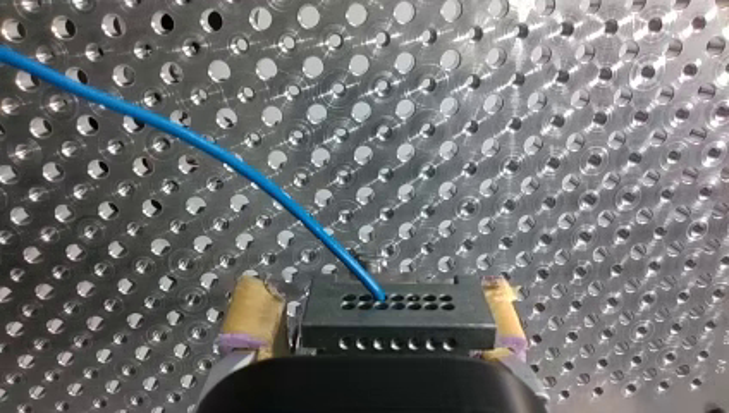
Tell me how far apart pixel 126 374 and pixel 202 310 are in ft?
0.19

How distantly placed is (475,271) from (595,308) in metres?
0.07

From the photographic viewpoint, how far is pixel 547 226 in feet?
0.85

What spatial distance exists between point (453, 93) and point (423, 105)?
1.4 centimetres

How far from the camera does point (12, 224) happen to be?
24.1cm

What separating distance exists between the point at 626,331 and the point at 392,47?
20.0 cm

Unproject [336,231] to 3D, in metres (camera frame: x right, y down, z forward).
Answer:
(-0.015, 0.005, 0.253)

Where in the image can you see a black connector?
(385, 315)

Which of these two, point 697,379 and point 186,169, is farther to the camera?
point 697,379

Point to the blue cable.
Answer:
(220,152)

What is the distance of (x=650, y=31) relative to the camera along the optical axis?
0.23m

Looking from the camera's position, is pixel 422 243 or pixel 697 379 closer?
pixel 422 243

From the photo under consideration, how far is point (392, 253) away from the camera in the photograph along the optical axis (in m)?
0.26

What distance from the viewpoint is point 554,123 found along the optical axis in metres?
0.24

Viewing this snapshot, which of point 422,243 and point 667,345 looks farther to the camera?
point 667,345

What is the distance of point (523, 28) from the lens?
223 millimetres

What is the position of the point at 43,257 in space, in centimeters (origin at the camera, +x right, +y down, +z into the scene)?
(-15.4, 1.7, 24.8)

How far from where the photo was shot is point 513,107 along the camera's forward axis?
0.774ft

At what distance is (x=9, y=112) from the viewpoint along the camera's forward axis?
0.22 metres
